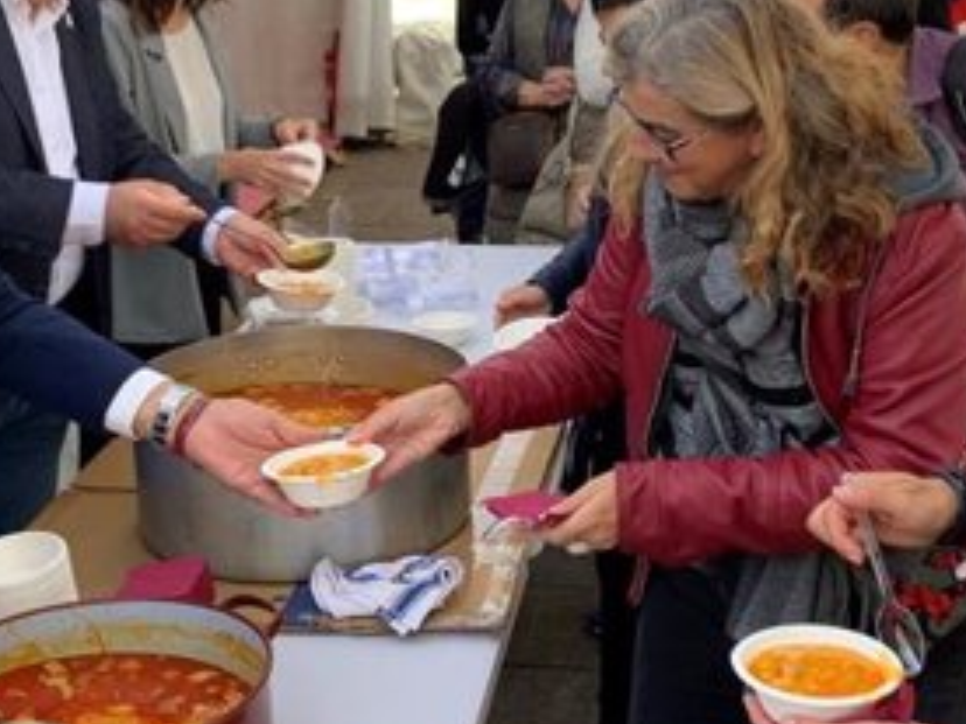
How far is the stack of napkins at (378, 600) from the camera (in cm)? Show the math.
Opposite edges: (309, 592), (464, 579)
Real size ≈ 20.0 cm
Size in the image = sqrt((464 - 309)^2 + (592 - 579)^2) = 156 px
Focal length ≈ 1540 px
Depth = focal length * real size / size in the image = 1540 * 20.0 / 156 = 197.4 cm
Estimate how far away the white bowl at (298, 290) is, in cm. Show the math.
Opposite edges: (256, 283), (342, 284)
Real size ≈ 16.2 cm
Size in the image = sqrt((342 - 256)^2 + (284 - 283)^2) = 86 px
Depth = focal length * real size / size in the image = 1540 * 16.2 / 86 = 290.1 cm
